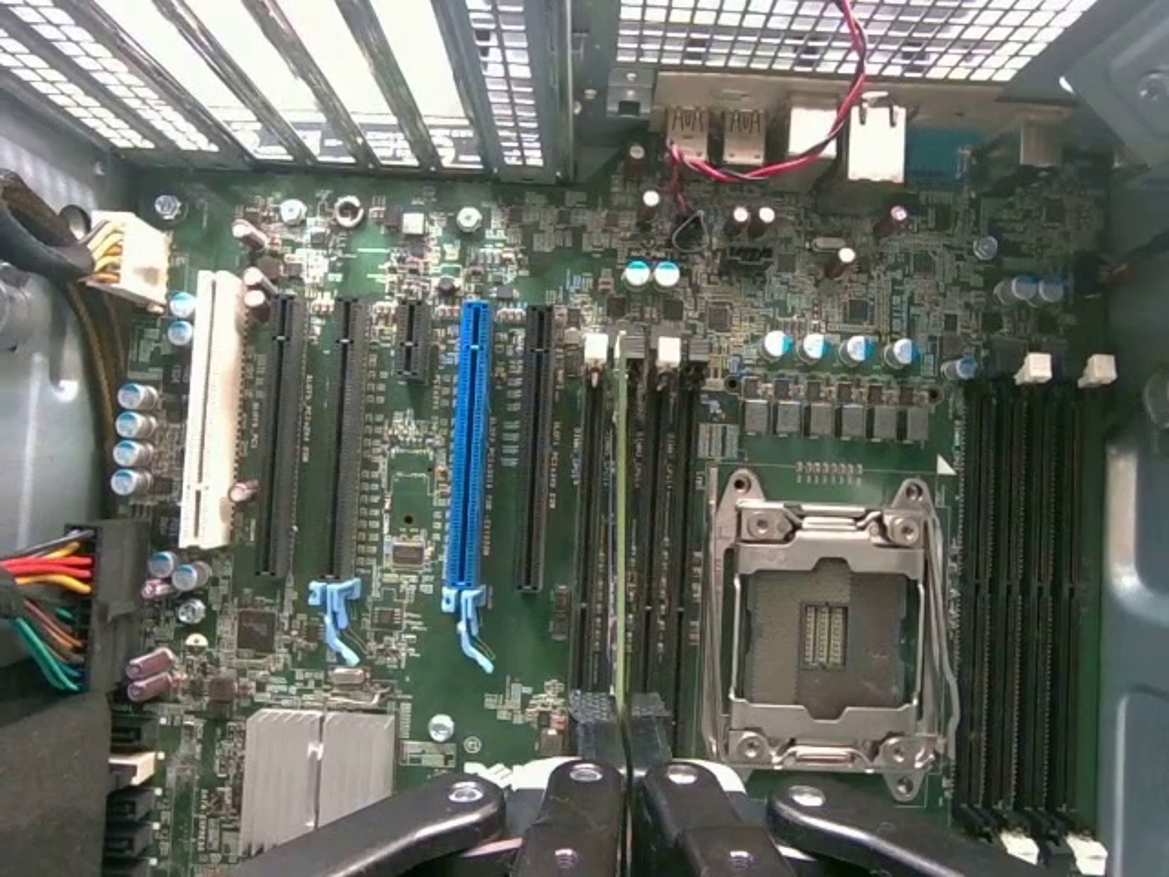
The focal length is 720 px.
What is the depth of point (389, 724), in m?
0.225
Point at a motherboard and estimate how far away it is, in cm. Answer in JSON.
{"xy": [505, 455], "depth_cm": 23.4}
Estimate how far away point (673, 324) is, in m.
0.236
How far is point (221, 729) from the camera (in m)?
0.229
